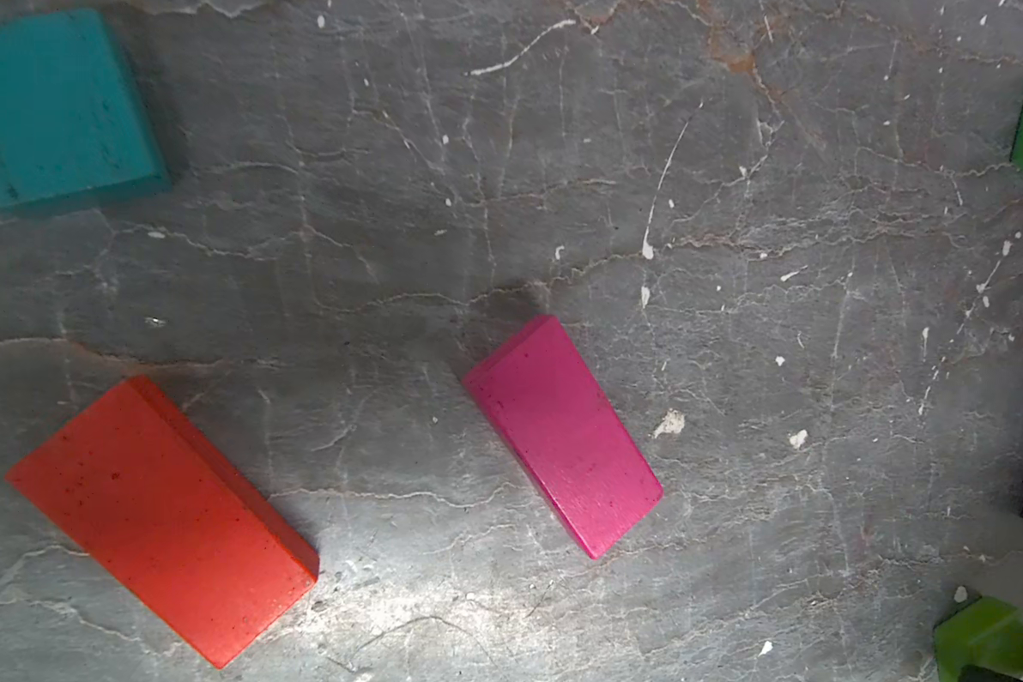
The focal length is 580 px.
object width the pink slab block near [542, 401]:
2.9 centimetres.
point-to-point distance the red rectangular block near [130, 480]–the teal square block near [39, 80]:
7.5 centimetres.
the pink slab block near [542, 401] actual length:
6.1 centimetres.
